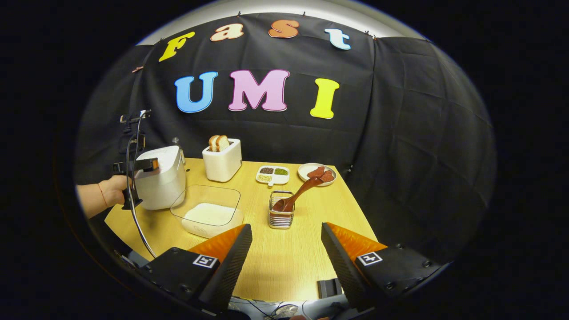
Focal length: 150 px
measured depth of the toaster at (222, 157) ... 57.0 centimetres
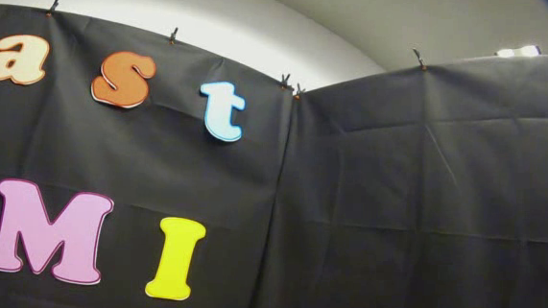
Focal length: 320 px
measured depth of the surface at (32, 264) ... 59.7 centimetres
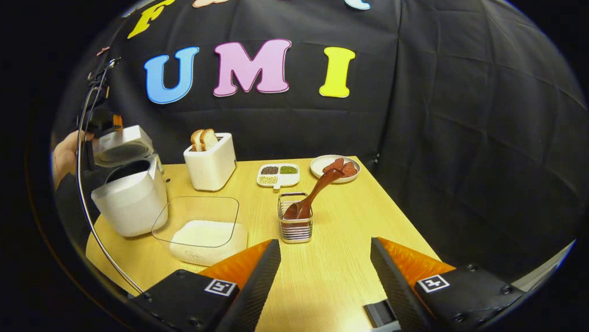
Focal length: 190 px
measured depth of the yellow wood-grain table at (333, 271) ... 32.8 centimetres
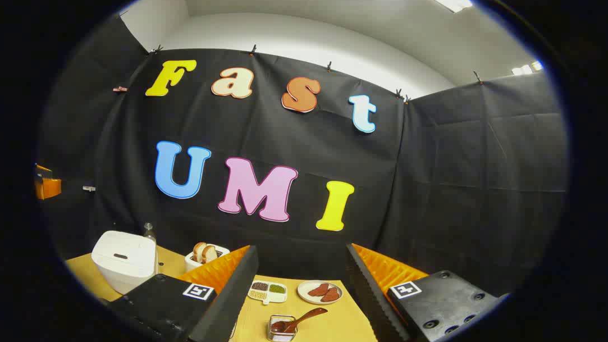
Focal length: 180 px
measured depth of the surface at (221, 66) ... 84.0 centimetres
